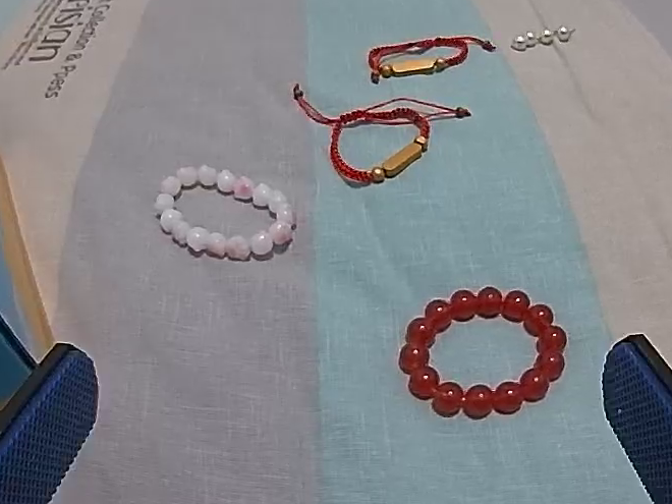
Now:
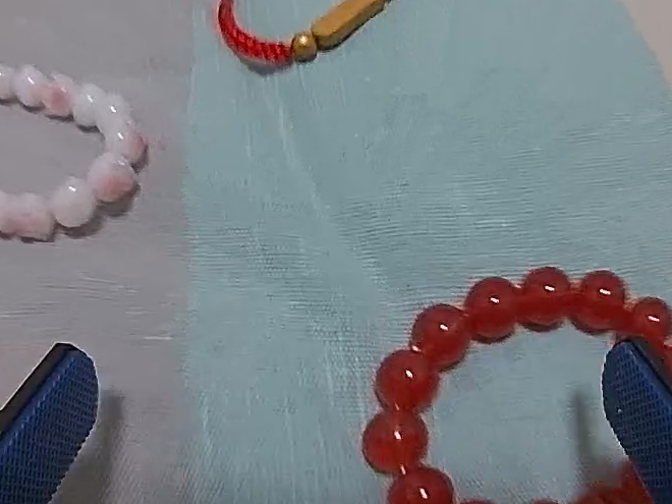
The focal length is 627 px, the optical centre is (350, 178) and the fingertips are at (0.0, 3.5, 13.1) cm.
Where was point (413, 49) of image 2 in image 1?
[435, 180]
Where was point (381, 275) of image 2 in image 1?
[412, 288]
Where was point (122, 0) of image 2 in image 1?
[270, 134]
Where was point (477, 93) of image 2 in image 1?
[465, 205]
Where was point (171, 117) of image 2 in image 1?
[306, 205]
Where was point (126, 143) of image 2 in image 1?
[289, 216]
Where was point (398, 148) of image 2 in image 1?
[423, 229]
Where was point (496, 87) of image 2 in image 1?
[476, 202]
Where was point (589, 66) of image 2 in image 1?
[528, 193]
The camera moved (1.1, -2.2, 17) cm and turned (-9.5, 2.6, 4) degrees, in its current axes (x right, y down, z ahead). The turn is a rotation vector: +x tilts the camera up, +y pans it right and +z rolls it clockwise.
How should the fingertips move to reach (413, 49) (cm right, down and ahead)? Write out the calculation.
Match in image 1: (435, 180)
Lens distortion: too large to triangulate
Depth ≈ 18.9 cm
Right of the camera ≈ 2.0 cm
Down from the camera ≈ -4.0 cm
From the fingertips = (right, down, depth) - fingertips = (2.0, -4.0, 18.9) - (0.0, 3.5, 13.1) = (2.0, -7.5, 5.8) cm
Would the fingertips close on that exact spot? no
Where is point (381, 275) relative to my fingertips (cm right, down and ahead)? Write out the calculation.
Match in image 1: (412, 288)
Lens distortion: small
Corrected for the turn = (412, 288) rotated by (9.5, -2.6, -4) degrees = (386, 179)
Disparity in y = 179 - 275 = -96 px
Pixels from centre = 179 - 178 = 1 px
Depth = (focal length * move down - pixels from centre * move ahead) / disparity = (627 * (-2.2) - 1 * 17) / (-96) = (-1379.4 - 17) / (-96) = -1396.4 / (-96) = 14.5 cm
Right of the camera = (x - centre x) * depth / focal length = (381 - 350) * 14.5 / 627 = 0.7 cm
Down from the camera = (y - centre y) * depth / focal length = (275 - 178) * 14.5 / 627 = 2.2 cm
From the fingertips = (right, down, depth) - fingertips = (0.7, 2.2, 14.5) - (0.0, 3.5, 13.1) = (0.7, -1.3, 1.4) cm
Would the fingertips close on that exact spot? no
